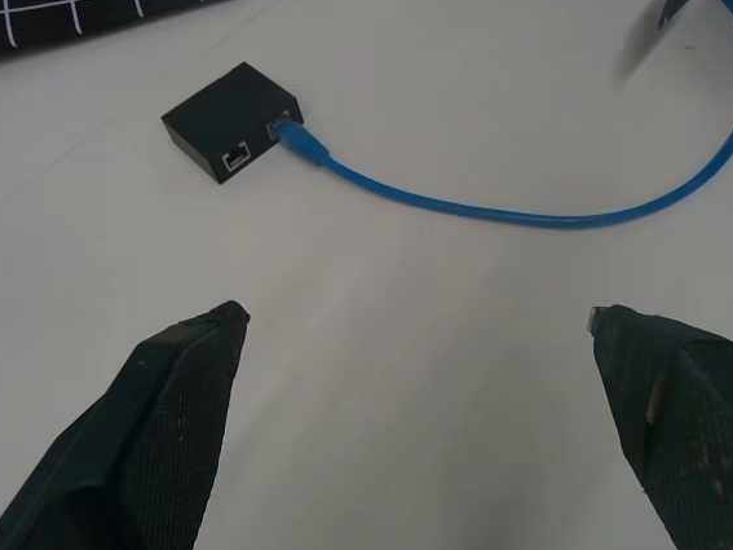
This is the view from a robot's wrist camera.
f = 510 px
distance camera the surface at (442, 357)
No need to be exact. about 189 millimeters
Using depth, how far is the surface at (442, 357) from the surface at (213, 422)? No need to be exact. about 117 millimeters
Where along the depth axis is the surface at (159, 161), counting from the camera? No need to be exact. about 262 millimeters
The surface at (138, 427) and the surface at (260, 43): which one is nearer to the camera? the surface at (138, 427)
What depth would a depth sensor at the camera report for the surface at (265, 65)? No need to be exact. about 288 millimeters
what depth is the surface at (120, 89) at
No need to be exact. about 294 millimeters
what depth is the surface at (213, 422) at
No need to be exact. about 85 millimeters
